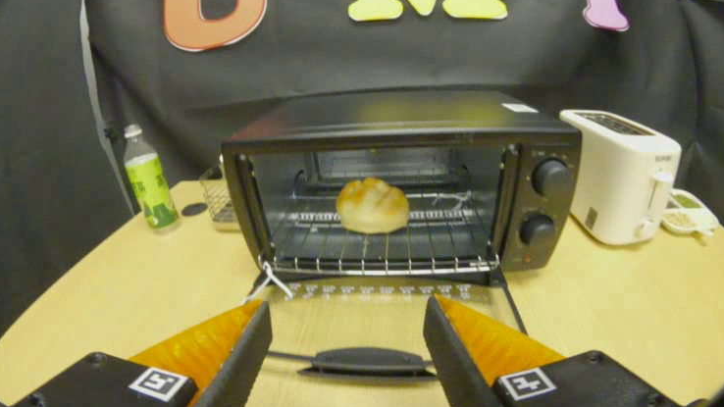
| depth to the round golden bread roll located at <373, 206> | 12 inches |
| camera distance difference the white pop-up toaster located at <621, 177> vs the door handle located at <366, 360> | 3 inches |
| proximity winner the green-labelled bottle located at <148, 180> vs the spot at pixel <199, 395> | The spot at pixel <199, 395> |
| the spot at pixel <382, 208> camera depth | 12 inches |
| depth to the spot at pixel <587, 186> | 15 inches |
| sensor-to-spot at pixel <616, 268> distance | 12 inches |
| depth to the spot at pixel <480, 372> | 3 inches |
